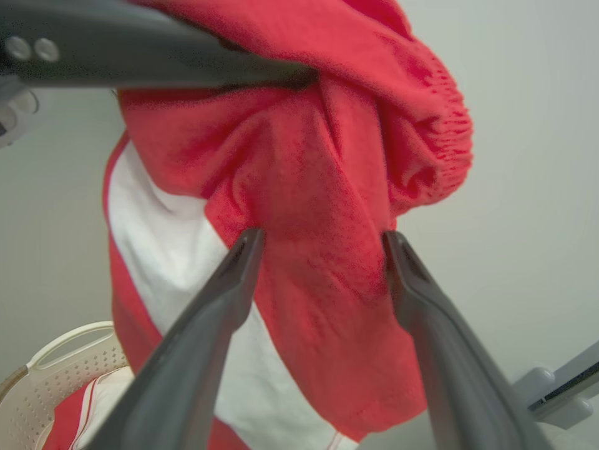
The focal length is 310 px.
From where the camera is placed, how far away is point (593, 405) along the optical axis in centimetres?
51.0

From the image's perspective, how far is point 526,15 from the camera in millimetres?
438

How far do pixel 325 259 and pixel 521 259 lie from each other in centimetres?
59.6

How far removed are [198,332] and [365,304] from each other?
0.057 m

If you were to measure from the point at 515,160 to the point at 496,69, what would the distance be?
15.9 centimetres

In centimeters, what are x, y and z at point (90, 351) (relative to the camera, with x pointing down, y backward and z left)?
(18.8, -46.9, 30.9)

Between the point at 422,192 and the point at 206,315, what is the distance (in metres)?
0.077

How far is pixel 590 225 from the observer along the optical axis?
452 millimetres

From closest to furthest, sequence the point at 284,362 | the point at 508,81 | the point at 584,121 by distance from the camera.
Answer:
the point at 284,362, the point at 584,121, the point at 508,81

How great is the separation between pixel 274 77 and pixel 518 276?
2.108 ft

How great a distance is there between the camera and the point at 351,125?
88 mm

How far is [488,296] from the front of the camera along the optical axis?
59.1 centimetres

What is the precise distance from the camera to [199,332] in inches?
2.75

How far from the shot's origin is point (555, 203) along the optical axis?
18.80 inches

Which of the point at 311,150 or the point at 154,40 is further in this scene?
the point at 311,150

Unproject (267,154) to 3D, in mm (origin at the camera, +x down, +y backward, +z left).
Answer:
(-22, -97, 10)

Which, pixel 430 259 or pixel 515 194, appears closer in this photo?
pixel 515 194

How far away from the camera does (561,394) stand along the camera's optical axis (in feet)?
1.792

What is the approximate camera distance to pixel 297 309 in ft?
0.366

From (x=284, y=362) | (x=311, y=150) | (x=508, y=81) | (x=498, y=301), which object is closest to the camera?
(x=311, y=150)

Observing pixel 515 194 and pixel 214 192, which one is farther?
pixel 515 194

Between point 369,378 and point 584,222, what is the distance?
563 mm

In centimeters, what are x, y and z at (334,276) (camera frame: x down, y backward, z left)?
(1.7, -10.3, -1.2)
